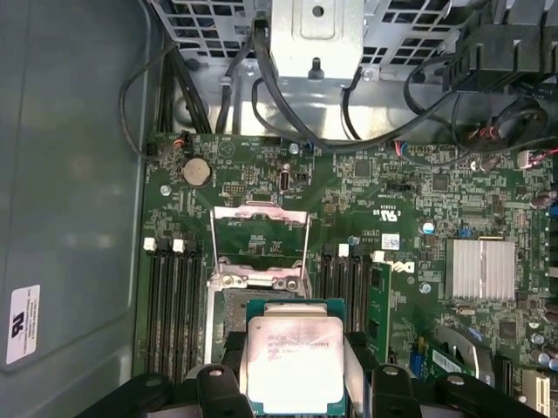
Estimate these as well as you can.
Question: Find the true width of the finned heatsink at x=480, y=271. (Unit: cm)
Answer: Somewhere near 4.7cm.

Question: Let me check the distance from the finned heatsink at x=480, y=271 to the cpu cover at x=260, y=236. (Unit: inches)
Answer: They're about 6.2in apart.

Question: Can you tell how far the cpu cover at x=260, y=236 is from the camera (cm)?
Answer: Somewhere near 25.5cm.

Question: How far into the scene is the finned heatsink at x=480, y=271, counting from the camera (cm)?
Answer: Roughly 24.1cm.

